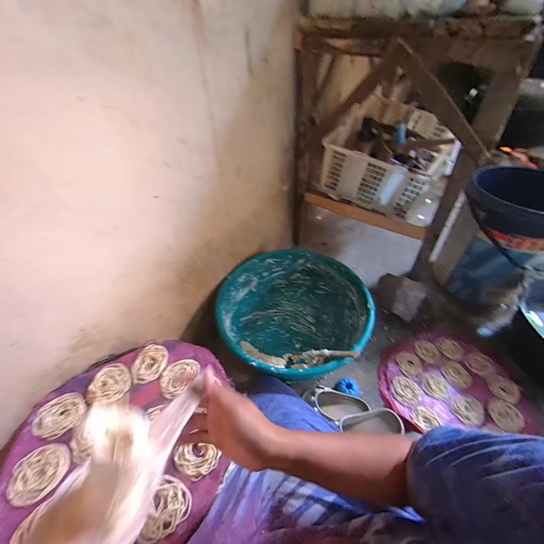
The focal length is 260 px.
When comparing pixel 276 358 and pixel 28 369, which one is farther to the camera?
pixel 276 358

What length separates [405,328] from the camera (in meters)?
0.832

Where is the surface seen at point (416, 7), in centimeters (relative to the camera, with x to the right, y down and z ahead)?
(30.4, -55.8, 55.4)

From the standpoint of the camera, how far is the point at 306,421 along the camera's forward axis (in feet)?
1.755

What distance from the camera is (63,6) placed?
1.033ft

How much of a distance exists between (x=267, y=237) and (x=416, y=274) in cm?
51.8

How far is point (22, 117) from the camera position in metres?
0.327

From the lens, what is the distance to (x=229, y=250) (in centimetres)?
78.5

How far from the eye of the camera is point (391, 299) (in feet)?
2.831

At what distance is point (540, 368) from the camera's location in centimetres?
70.8

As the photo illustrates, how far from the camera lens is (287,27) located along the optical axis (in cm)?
64.1

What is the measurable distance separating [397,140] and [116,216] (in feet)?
2.797

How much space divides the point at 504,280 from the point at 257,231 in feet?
2.642

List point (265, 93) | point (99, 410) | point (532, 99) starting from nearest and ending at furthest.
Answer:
point (99, 410) < point (265, 93) < point (532, 99)

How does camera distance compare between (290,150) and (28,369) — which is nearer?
(28,369)

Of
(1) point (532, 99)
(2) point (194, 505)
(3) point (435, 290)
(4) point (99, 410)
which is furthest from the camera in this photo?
(1) point (532, 99)

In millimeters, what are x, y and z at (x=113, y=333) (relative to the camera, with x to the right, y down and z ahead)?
(-328, 127, 543)

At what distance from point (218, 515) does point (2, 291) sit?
1.574 feet

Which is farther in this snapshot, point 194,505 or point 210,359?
point 210,359

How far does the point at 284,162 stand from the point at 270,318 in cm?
52.5

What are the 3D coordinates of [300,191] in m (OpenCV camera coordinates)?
(0.107, -0.300, 0.986)

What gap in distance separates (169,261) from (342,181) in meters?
0.574

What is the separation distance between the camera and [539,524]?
172 mm
